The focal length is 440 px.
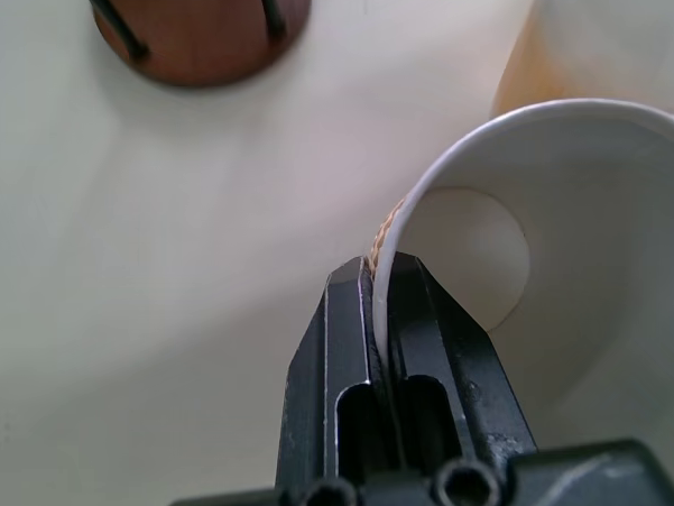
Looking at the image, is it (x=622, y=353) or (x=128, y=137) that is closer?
(x=622, y=353)

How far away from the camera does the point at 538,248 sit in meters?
0.123

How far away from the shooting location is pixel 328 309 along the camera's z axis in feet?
0.240

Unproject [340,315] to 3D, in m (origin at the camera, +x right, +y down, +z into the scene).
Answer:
(0.001, 0.010, 0.071)

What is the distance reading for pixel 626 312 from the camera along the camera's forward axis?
0.101 metres

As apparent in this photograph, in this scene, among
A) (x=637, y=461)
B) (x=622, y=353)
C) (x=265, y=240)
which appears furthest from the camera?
(x=265, y=240)

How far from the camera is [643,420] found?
91mm

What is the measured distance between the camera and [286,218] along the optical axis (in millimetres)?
181

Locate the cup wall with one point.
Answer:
(569,148)

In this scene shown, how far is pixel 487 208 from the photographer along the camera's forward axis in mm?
128

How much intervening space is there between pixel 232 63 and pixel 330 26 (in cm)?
4.8

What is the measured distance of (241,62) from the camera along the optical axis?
19.3cm

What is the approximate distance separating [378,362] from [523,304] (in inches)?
3.05

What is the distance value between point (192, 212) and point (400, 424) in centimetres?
14.3

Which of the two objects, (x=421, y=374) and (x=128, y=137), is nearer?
(x=421, y=374)

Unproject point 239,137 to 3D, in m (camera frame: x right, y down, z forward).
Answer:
(-0.042, -0.049, 0.188)

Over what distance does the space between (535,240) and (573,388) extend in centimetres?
4.0

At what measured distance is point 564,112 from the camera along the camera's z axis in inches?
2.54
